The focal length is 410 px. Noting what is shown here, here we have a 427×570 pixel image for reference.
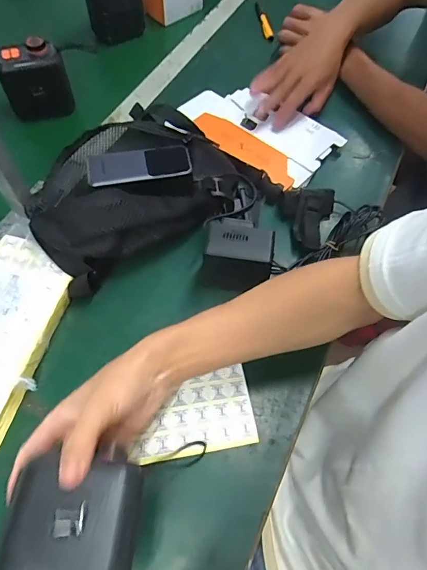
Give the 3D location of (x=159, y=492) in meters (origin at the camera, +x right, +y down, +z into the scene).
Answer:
(-0.050, 0.195, 0.388)

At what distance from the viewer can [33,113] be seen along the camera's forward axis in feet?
2.117

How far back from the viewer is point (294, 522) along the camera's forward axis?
20.31 inches

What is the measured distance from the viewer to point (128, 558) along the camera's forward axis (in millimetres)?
279

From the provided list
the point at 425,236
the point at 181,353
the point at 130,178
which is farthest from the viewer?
the point at 130,178

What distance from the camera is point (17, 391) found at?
0.413 meters

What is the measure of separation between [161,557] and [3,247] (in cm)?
36.5

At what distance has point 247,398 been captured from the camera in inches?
17.14

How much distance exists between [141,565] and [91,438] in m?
0.151

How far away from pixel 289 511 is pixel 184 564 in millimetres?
213

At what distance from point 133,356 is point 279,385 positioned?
7.04 inches

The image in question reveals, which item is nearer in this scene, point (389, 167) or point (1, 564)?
point (1, 564)

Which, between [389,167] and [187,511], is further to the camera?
[389,167]

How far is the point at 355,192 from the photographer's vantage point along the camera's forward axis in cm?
56.8

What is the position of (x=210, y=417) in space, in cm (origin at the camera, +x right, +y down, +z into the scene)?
(-0.3, 13.5, 41.9)

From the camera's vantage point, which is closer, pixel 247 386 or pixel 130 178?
pixel 247 386

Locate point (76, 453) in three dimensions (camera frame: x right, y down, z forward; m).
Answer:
(-0.096, 0.119, 0.295)

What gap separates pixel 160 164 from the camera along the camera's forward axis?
53.7cm

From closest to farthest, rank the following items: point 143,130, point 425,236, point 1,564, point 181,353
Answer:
1. point 1,564
2. point 425,236
3. point 181,353
4. point 143,130

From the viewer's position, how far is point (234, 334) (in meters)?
0.380

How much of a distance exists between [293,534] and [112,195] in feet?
1.536

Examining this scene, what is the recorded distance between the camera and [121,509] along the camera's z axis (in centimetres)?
29.4

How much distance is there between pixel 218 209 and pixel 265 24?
0.474 metres
